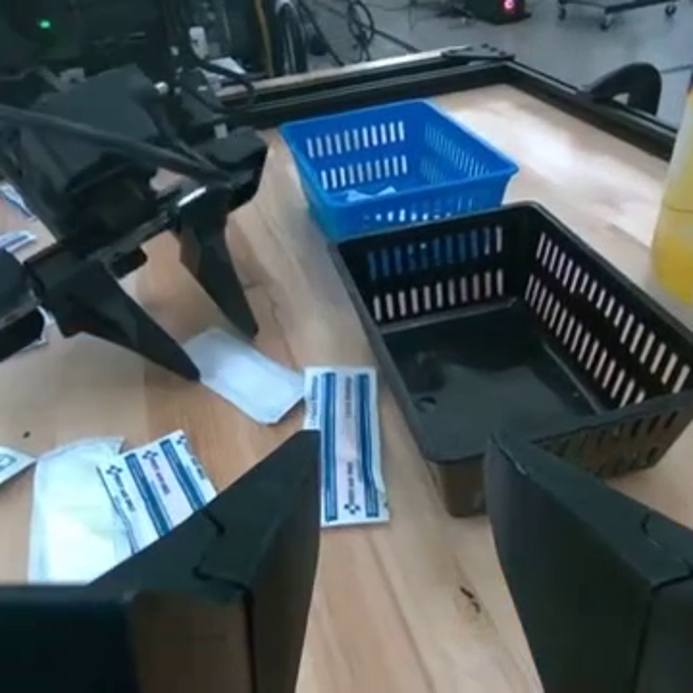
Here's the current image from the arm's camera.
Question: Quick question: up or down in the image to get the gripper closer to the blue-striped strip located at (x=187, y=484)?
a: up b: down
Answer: b

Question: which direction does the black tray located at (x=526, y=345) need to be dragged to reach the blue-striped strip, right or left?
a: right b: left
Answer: b

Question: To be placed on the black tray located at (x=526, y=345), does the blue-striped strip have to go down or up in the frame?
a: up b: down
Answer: a

